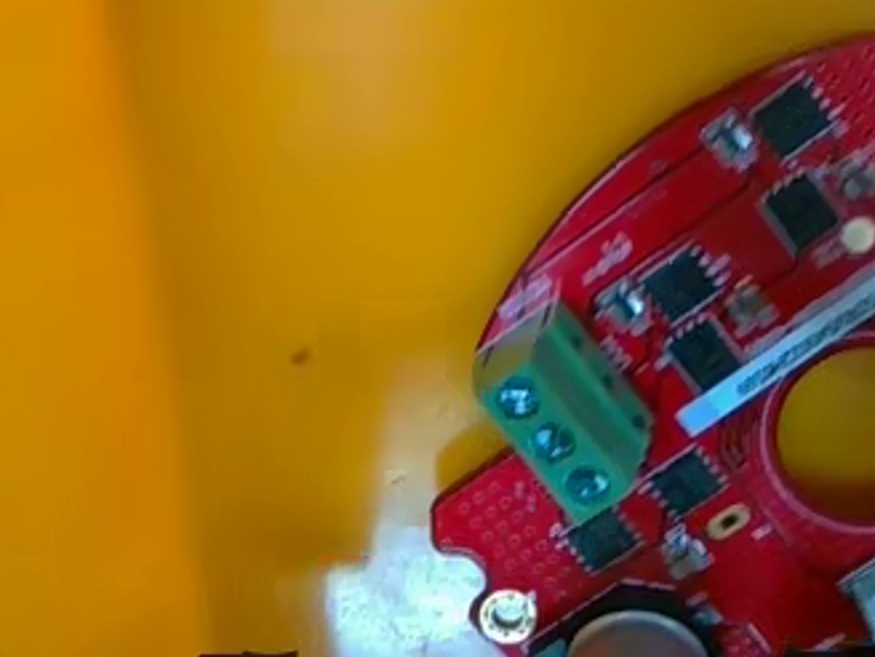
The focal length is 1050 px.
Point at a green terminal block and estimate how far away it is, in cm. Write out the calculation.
Location: (588, 436)
Endpoints: (509, 335), (629, 489)
Size in the image = sqrt((629 - 509)^2 + (489 - 335)^2) = 195 px
Actual size: about 1.8 cm
Depth = focal length * actual size / size in the image = 1050 * 1.8 / 195 = 9.7 cm
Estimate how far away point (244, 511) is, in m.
0.114
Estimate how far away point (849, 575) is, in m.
0.107
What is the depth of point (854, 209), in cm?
10.0
